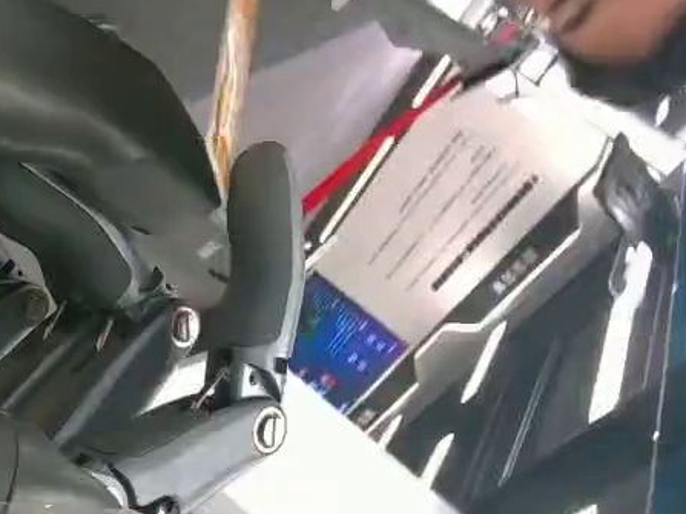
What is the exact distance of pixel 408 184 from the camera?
5392mm

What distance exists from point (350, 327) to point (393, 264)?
0.640 metres

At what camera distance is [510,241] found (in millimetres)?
5356

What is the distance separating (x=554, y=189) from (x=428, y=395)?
73.31 inches

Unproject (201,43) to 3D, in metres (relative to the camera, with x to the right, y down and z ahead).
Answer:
(-0.552, -0.829, 2.562)

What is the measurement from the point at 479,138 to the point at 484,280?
111.9cm

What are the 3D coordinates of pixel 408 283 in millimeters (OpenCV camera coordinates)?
(482, 206, 5253)

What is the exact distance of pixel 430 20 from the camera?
10.480 feet

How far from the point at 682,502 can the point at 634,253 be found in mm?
1980

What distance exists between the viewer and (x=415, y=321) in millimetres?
5204

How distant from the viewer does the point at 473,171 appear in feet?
17.857

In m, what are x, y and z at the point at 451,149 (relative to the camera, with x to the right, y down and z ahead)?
(0.821, -0.834, 5.461)

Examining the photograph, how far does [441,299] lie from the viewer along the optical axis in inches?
206.44

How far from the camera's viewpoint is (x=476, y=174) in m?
5.441

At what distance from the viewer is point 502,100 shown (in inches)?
219.73

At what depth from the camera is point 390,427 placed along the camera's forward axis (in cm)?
487.7
